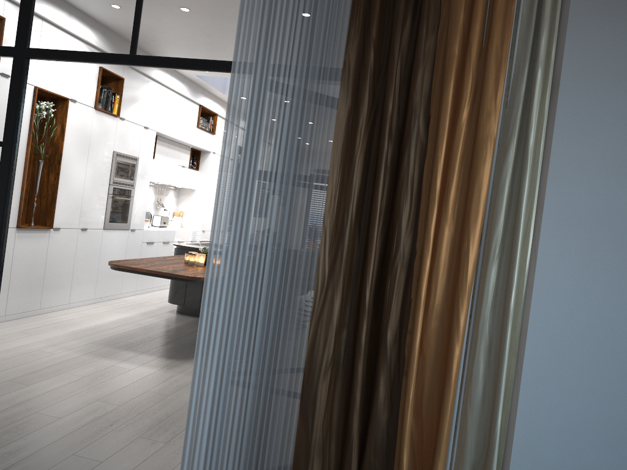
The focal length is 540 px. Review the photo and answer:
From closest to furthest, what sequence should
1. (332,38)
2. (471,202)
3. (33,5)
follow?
(471,202) → (332,38) → (33,5)

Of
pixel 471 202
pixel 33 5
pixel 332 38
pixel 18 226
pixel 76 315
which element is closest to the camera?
pixel 471 202

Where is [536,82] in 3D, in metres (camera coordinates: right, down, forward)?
(0.86, -0.53, 2.09)

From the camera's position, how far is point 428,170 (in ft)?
7.21

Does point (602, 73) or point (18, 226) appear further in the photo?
point (18, 226)

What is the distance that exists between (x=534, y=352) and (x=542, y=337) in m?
0.07

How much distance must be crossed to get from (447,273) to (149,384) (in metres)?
2.90

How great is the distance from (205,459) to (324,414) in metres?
0.66

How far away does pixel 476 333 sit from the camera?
2133 mm

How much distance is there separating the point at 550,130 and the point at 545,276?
0.60 meters

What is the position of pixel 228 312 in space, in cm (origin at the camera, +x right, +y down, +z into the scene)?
(-37, 40, 239)

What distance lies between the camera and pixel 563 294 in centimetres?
214

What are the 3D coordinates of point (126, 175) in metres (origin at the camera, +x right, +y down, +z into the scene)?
(-2.57, -0.63, 7.47)

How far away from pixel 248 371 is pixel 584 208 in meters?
1.54

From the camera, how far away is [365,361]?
7.28 feet

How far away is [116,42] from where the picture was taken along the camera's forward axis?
9.35ft

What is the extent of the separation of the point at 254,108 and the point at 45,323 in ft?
14.3

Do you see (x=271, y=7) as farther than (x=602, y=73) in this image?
Yes

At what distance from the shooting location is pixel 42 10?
2.95 m

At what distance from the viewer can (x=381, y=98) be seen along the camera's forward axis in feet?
7.27

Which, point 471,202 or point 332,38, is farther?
point 332,38

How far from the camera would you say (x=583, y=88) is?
7.05ft

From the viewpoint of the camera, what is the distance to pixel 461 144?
2155 mm
